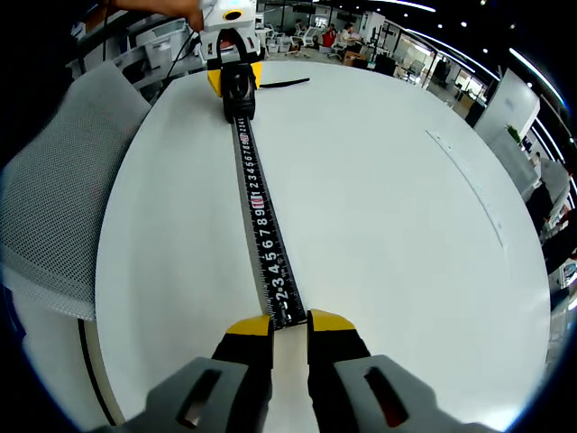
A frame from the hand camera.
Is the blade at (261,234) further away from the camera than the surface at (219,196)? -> No.
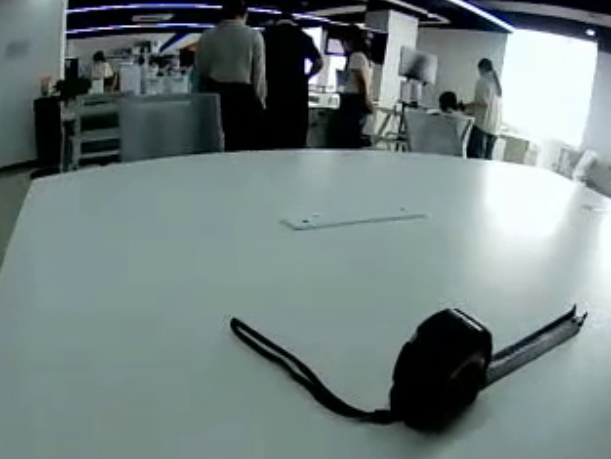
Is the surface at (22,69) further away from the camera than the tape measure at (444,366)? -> Yes.
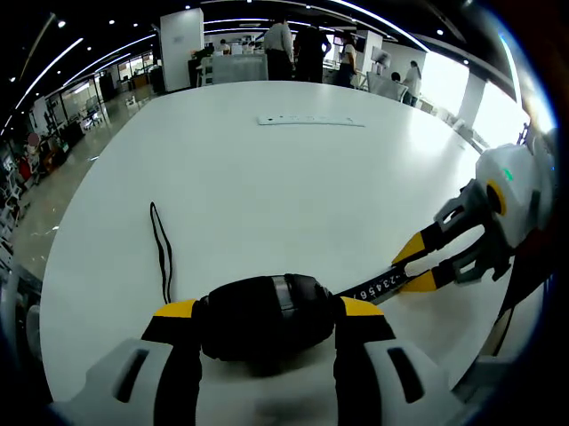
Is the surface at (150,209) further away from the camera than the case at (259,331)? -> Yes.
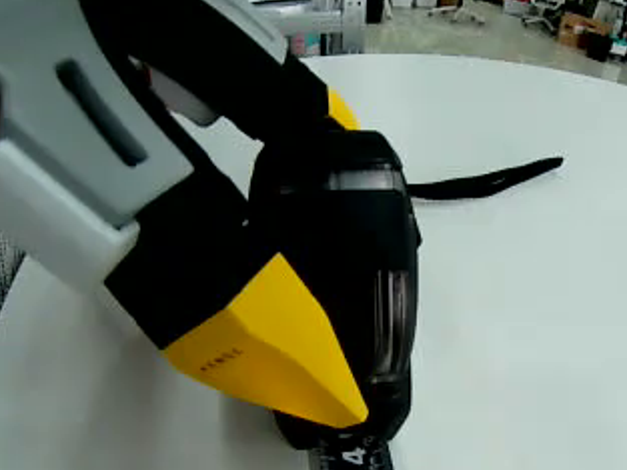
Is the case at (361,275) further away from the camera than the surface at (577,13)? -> No.
